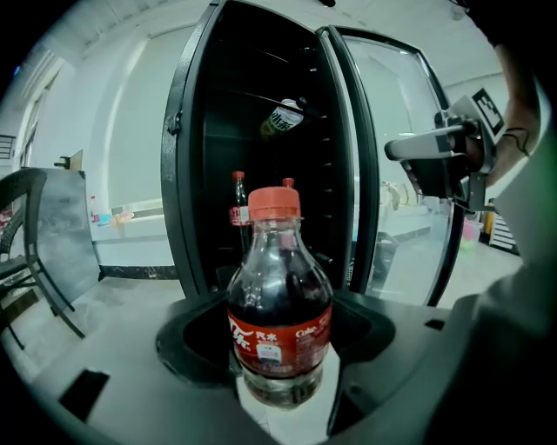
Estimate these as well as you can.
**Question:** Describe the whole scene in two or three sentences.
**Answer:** A bottle of dark soda with a red cap and red label is right in front of the camera, by the gripper. Behind it stands a tall black fridge with its glass door open and a few drinks inside. The room has pale walls, with a dark chair on the left and someone's arm near a handheld device on the right.

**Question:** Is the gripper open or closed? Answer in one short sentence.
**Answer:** The gripper is open, with its jaws apart around the bottle.

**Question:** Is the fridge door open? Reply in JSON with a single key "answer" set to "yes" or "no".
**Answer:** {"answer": "yes"}

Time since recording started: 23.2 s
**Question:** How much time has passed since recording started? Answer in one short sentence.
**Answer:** 23.2 seconds have passed since recording started.

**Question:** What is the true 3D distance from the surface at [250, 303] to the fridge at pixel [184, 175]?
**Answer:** 18 centimetres

